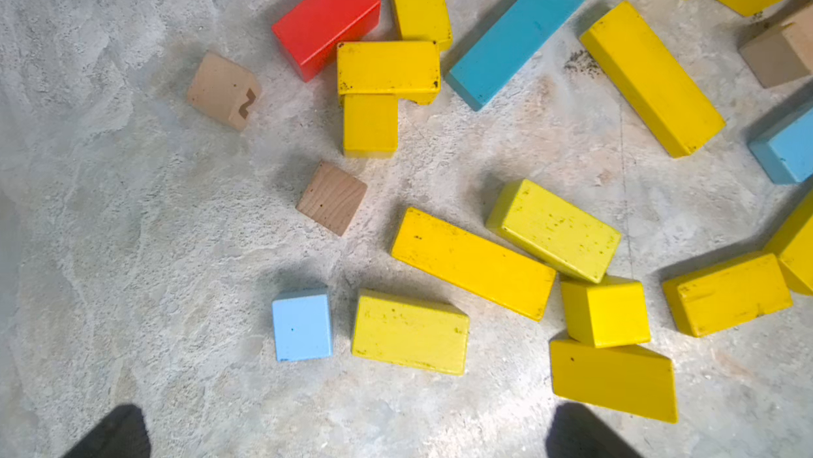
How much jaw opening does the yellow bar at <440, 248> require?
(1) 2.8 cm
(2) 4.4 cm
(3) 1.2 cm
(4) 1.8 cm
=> (1) 2.8 cm
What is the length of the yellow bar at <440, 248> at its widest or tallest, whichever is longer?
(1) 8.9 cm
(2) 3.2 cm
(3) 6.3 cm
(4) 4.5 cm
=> (1) 8.9 cm
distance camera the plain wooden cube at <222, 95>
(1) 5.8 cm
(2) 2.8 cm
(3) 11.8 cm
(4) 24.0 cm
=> (4) 24.0 cm
